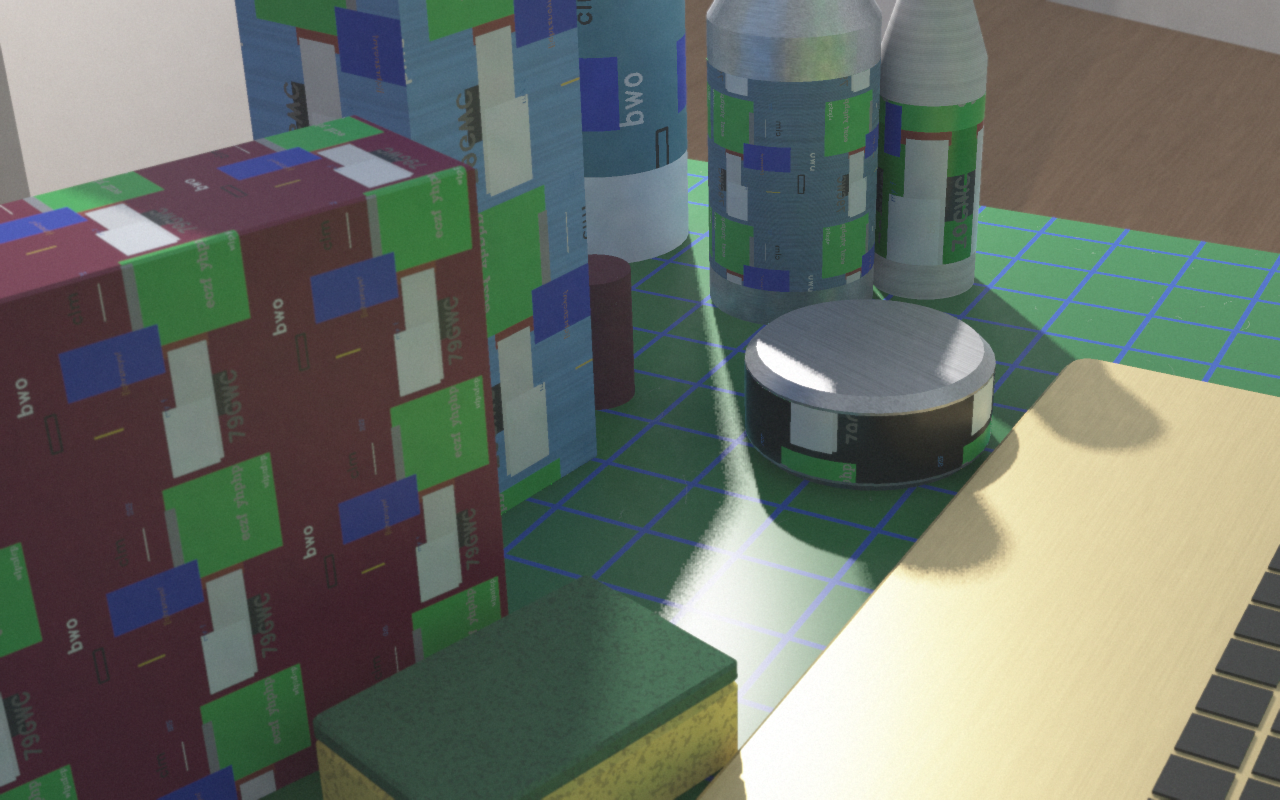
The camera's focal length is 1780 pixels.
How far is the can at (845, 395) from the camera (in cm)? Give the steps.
Actual span ≈ 8.2 cm
Edge pixels: (745, 395), (993, 395)
Span in pixels = 993 - 745 = 248 px
Depth = focal length × actual span / span in pixels = 1780 × 8.2 / 248 = 58.9 cm
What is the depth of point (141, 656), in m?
0.419
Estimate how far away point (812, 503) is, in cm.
58.2
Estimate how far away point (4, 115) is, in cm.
162.5
